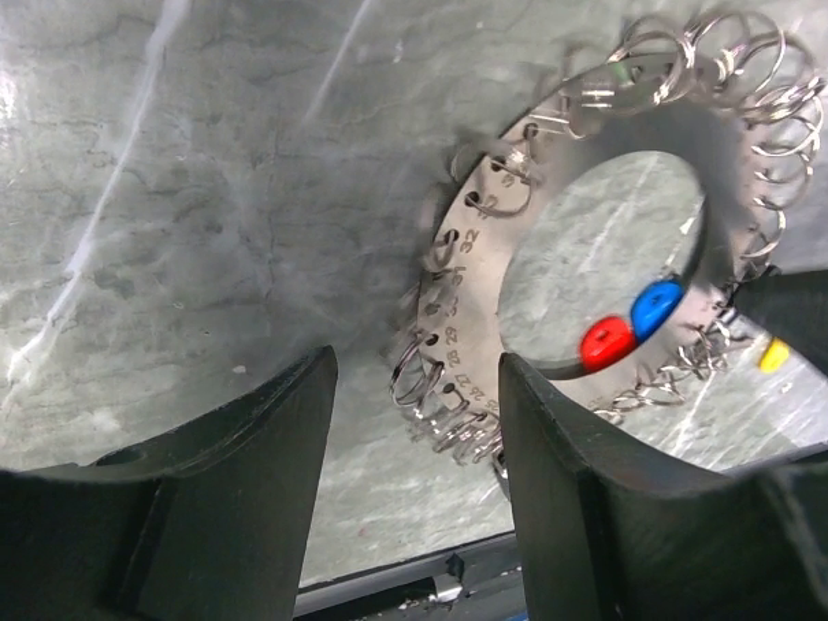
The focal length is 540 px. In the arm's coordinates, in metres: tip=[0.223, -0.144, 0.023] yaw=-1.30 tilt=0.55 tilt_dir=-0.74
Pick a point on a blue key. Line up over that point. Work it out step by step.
Blue key: at (658, 300)
Going straight down, the gripper lands at: (394, 331)
Gap right in the image ≈ 0.109 m
Gap up in the image ≈ -0.020 m (measured in the arm's xy plane; from this camera angle, the point appears above the landing spot)
Image right, in the arm's axes = (cos(yaw), sin(yaw)) = (cos(-1.30), sin(-1.30)) = (0.267, -0.964)
Image up, in the arm's axes = (-sin(yaw), cos(yaw)) = (0.964, 0.267)
Move = gap right × image right + gap up × image up = 0.109 × (0.267, -0.964) + (-0.020) × (0.964, 0.267) = (0.010, -0.110) m
Goal = tip + move = (0.223, -0.144) + (0.010, -0.110) = (0.233, -0.254) m
Length of the move = √(0.010² + (-0.110)²) = 0.110 m
Already lined up (within 0.02 m)? 0.110 ≥ 0.02, so no
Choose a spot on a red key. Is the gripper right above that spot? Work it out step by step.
Red key: at (609, 339)
Going straight down, the gripper lands at: (394, 331)
Gap right in the image ≈ 0.088 m
Gap up in the image ≈ -0.033 m
Image right, in the arm's axes = (cos(yaw), sin(yaw)) = (cos(-1.30), sin(-1.30)) = (0.267, -0.964)
Image up, in the arm's axes = (-sin(yaw), cos(yaw)) = (0.964, 0.267)
Move = gap right × image right + gap up × image up = 0.088 × (0.267, -0.964) + (-0.033) × (0.964, 0.267) = (-0.008, -0.094) m
Goal = tip + move = (0.223, -0.144) + (-0.008, -0.094) = (0.215, -0.238) m
Length of the move = √((-0.008)² + (-0.094)²) = 0.094 m
Lined up (within 0.02 m)? 0.094 ≥ 0.02, so no
